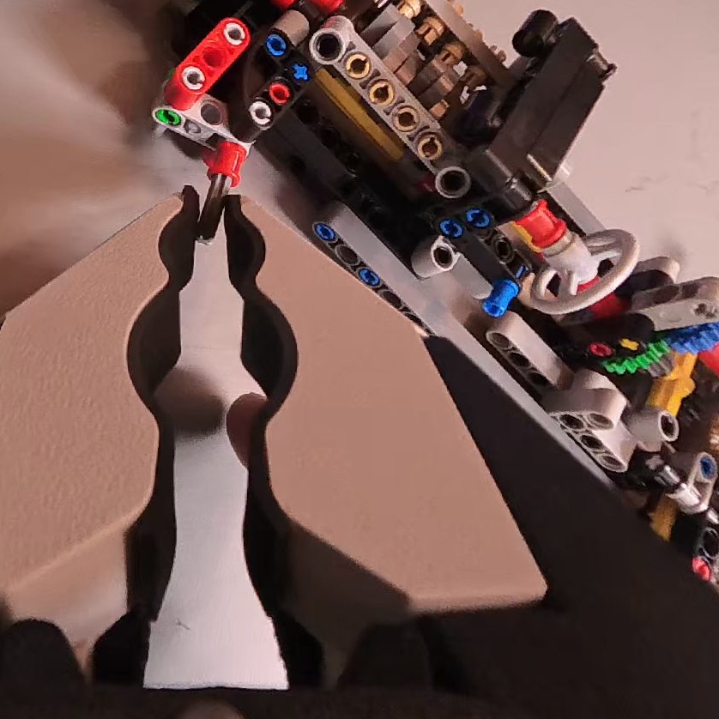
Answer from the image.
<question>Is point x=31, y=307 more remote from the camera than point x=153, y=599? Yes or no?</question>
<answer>no</answer>
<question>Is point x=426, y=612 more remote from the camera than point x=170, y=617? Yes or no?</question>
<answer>no</answer>
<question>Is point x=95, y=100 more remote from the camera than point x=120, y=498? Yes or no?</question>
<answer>yes</answer>
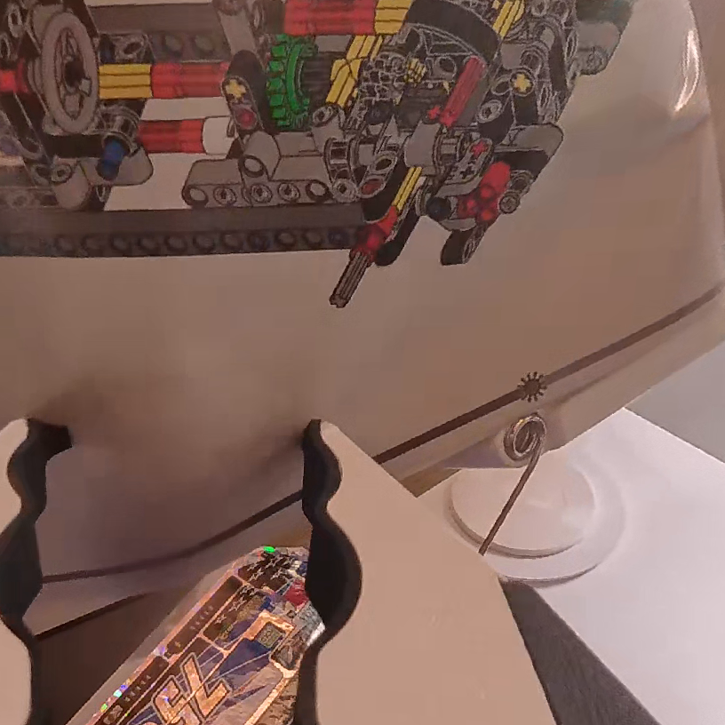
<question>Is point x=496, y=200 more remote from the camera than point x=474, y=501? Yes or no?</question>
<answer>no</answer>
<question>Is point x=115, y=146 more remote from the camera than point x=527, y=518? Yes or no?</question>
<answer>no</answer>
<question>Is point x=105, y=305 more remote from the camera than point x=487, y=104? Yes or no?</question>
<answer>no</answer>
